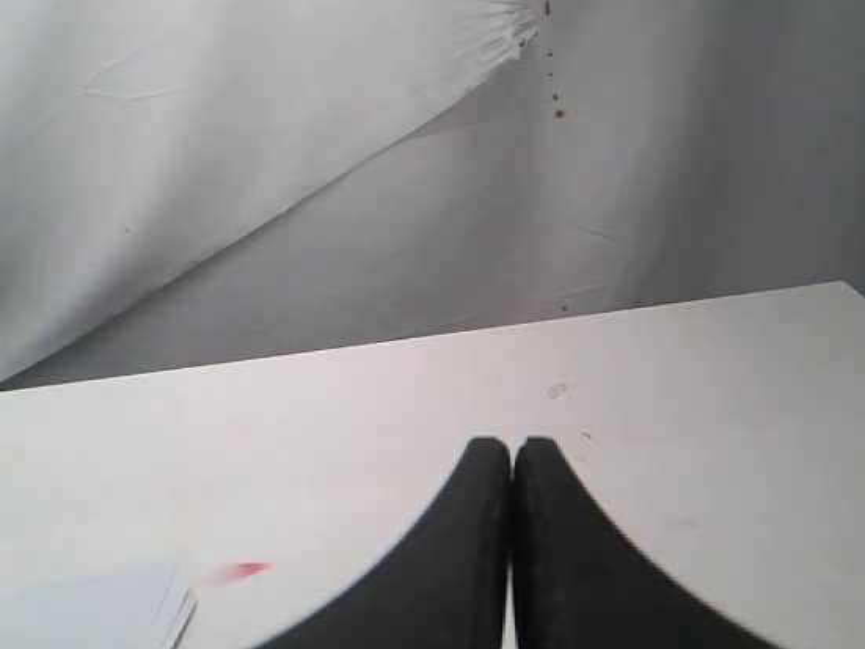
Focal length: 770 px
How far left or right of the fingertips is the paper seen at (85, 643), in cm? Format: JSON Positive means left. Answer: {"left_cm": 21.1}
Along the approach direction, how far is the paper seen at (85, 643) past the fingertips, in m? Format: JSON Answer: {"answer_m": 0.218}
